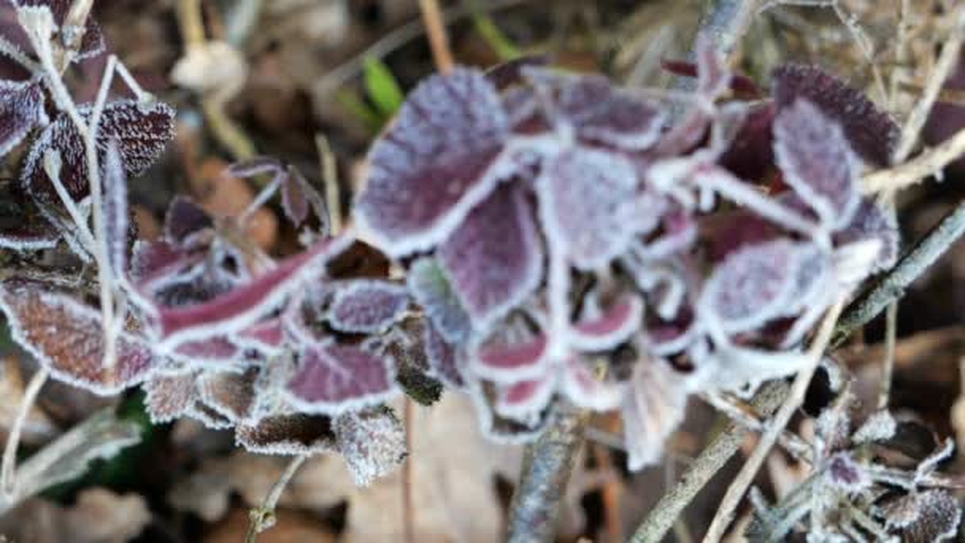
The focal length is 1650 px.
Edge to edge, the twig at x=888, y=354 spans 2 millimetres.
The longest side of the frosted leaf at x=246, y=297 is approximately 29 millimetres.
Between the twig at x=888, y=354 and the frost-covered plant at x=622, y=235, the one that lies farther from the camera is the twig.
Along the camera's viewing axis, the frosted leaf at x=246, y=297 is 230 millimetres out.
